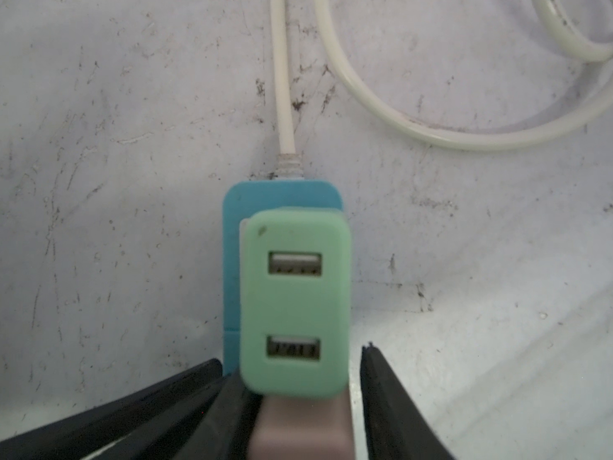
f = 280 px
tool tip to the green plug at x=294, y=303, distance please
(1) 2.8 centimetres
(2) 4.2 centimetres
(2)
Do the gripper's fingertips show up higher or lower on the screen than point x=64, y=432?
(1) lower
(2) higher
(2)
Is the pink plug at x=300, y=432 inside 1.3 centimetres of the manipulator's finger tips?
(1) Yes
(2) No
(2)
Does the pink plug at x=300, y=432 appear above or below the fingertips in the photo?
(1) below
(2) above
(1)
